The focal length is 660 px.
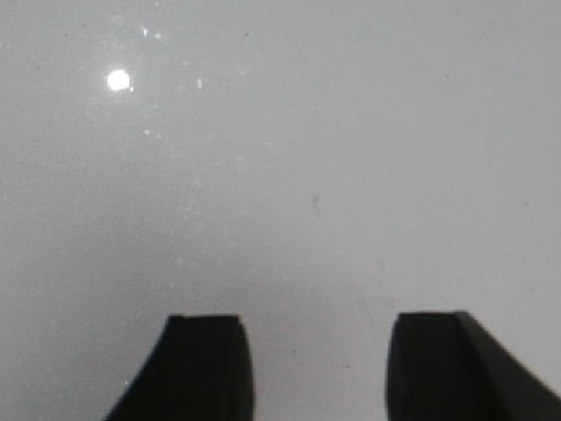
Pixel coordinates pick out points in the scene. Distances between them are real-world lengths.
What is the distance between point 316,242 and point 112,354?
0.351ft

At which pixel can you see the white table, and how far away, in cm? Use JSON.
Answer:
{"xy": [416, 123], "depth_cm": 35.1}

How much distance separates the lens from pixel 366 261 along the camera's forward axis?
0.323m

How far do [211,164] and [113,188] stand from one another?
0.162 feet

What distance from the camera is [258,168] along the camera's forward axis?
1.107 ft

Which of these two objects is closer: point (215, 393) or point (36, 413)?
point (215, 393)

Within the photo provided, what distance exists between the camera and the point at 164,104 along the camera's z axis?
1.143ft

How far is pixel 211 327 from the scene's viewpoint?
0.361 feet

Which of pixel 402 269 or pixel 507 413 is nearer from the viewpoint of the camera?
pixel 507 413

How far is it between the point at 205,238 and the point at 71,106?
0.100 metres

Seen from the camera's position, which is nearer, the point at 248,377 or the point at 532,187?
the point at 248,377

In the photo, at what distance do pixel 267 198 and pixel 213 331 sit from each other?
8.85 inches

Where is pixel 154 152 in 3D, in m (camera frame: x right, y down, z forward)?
(-0.064, -0.029, 0.338)

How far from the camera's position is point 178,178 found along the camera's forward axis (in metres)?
0.334

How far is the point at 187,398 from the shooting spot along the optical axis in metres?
0.092

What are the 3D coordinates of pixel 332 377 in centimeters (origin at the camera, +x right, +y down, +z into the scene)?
(2.4, 7.5, 30.3)

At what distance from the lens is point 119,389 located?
11.73 inches

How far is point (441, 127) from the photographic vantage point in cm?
35.0
